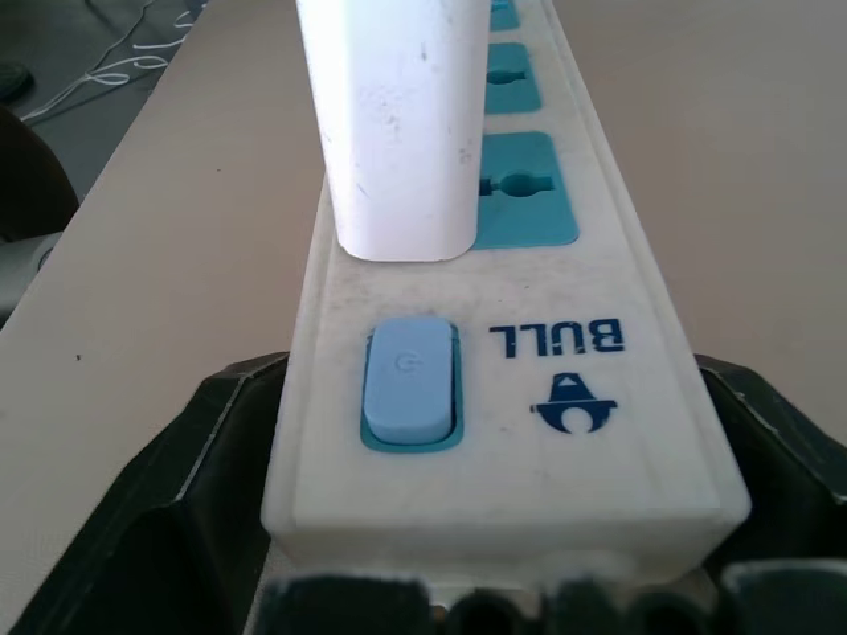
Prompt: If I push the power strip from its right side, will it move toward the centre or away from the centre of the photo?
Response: toward the centre

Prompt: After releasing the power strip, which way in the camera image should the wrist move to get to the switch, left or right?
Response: left

